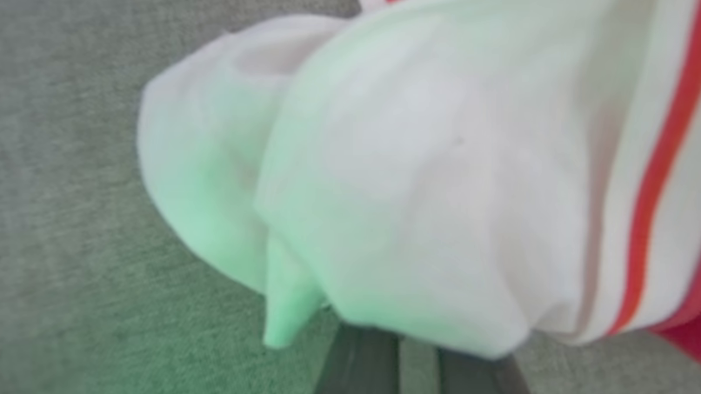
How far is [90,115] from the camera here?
0.105 meters

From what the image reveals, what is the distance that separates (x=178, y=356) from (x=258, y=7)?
8.2cm

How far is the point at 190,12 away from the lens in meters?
0.105

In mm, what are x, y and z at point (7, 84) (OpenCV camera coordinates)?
(-80, -26, 107)

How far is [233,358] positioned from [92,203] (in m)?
0.047

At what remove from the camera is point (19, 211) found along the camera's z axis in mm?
106

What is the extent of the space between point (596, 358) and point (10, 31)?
16.7 centimetres

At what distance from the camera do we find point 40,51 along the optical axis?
0.350ft

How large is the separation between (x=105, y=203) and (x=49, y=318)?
28 mm

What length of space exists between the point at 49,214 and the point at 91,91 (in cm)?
2.9

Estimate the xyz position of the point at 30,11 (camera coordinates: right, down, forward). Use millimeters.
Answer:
(-77, -45, 107)

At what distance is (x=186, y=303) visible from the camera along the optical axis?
0.104 m

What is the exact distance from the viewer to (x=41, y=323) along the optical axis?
105 millimetres

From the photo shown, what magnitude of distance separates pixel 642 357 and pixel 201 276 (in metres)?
0.114

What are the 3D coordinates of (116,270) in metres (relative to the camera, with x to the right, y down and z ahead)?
(-0.051, 0.016, 0.105)

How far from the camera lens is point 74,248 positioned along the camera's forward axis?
10.5 centimetres

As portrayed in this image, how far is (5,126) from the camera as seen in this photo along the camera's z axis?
106 mm

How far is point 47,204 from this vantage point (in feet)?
0.346
